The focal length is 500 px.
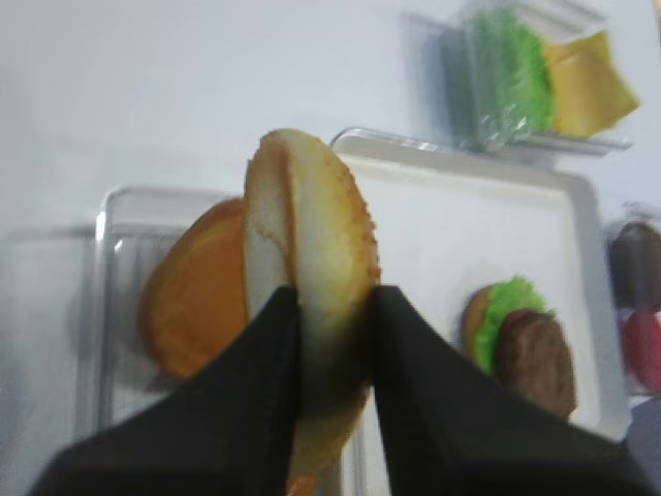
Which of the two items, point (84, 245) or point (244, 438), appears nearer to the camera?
point (244, 438)

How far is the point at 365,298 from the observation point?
0.369 ft

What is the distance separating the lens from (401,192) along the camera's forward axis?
382 mm

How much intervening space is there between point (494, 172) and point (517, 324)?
0.132 metres

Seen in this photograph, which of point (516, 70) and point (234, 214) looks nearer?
point (234, 214)

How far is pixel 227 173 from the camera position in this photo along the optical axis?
0.983ft

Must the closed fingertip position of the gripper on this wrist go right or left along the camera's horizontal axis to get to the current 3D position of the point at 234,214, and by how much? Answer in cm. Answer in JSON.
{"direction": "left", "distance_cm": 4.5}

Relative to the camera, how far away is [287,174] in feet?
0.382

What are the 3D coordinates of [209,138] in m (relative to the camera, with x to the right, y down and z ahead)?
(-0.072, -0.050, 0.296)

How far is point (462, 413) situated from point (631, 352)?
557mm

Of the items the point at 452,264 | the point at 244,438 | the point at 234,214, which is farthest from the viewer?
the point at 452,264

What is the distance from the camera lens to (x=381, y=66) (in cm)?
39.0

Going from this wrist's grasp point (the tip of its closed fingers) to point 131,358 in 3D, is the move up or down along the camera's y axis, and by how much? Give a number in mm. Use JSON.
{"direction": "down", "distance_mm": 38}

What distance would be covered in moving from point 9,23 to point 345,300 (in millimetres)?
238

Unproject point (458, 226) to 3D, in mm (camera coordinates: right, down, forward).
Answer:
(103, 2, 414)

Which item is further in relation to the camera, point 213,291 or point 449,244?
point 449,244

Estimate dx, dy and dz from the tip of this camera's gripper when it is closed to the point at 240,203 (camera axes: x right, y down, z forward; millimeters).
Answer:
(-44, -38, 113)

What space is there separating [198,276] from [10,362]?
8.9 centimetres

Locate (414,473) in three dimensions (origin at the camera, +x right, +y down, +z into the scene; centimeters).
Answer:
(1.2, 3.5, 7.2)

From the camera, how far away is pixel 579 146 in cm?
48.6

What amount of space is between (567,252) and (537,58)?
0.197m

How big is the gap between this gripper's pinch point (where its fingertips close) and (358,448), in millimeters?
230

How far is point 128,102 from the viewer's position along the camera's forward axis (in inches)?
10.73

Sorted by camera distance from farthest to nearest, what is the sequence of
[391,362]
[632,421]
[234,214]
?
[632,421] → [234,214] → [391,362]

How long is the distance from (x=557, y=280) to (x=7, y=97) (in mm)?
458

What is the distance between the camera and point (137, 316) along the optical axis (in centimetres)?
23.5

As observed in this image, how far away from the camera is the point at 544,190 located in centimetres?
49.7
